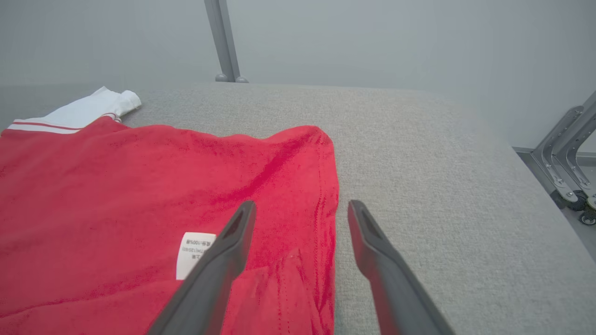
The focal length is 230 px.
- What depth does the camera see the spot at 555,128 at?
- 63.6 cm
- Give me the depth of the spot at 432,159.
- 24.2 cm
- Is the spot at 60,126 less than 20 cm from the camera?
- No
